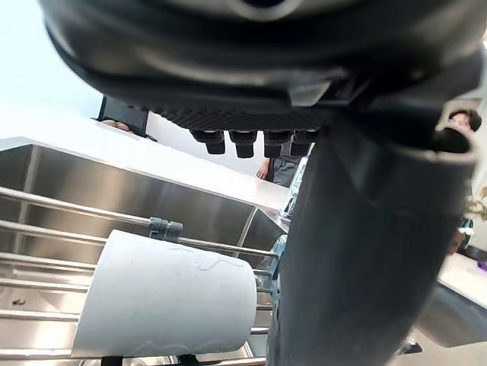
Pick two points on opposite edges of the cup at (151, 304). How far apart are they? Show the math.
True size ≈ 10.2 cm
Endpoints: (87, 290), (251, 327)
Apparent size = √((251 - 87)² + (327 - 290)²) = 168 px
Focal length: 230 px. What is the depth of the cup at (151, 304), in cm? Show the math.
Distance from the camera = focal length × true size / apparent size = 230 × 10.2 / 168 = 14.0 cm
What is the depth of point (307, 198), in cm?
6.3
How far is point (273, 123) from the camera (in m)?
0.068
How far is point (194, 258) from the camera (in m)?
0.156
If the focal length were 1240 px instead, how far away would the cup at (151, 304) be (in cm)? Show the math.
Distance from the camera = focal length × true size / apparent size = 1240 × 10.2 / 168 = 75.3 cm
